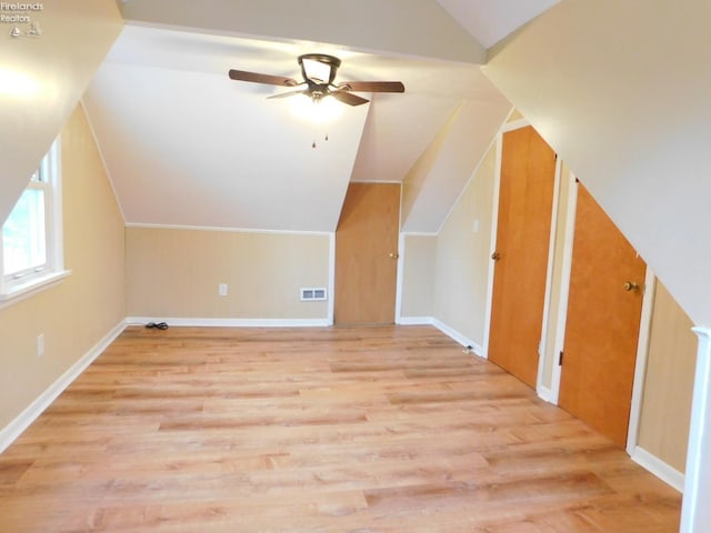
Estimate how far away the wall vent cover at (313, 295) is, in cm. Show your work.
Edges: (300, 294), (326, 294)
True size ≈ 28.0 cm
Size in the image = 326 − 300 = 26 px
Focal length ≈ 450 px
Distance from the camera = focal length × true size / size in the image = 450 × 28.0 / 26 = 484.6 cm
